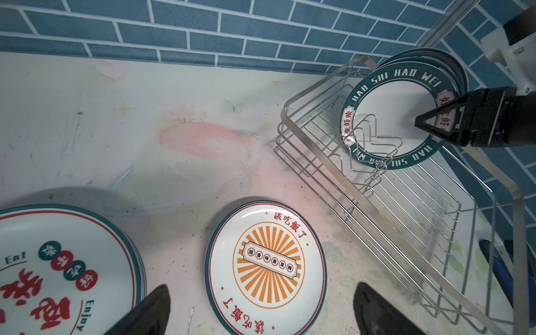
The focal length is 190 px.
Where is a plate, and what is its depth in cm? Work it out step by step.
Location: (265, 261)
Opposite edges: (205, 266), (326, 268)
Size in pixels = √((326 - 205)² + (268 - 266)²) = 121 px
Physical size ≈ 18.0 cm
Depth = focal length × physical size / size in pixels = 190 × 18.0 / 121 = 28.3 cm
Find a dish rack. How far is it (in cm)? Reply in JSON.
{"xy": [404, 214], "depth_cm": 40.7}
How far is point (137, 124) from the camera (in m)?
0.32
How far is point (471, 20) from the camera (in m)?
0.51
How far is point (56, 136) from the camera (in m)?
0.28
